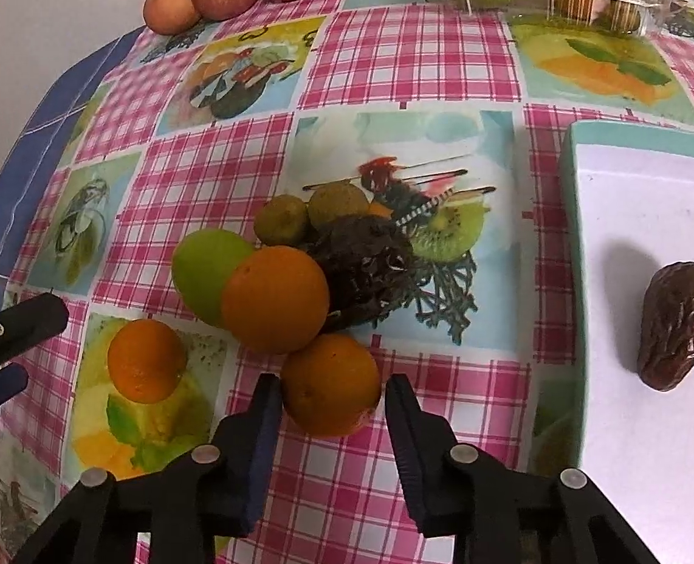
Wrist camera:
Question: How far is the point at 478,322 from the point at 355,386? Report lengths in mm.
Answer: roughly 57mm

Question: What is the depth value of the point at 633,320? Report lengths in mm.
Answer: roughly 114mm

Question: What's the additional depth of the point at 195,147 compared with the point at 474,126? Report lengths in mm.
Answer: roughly 55mm

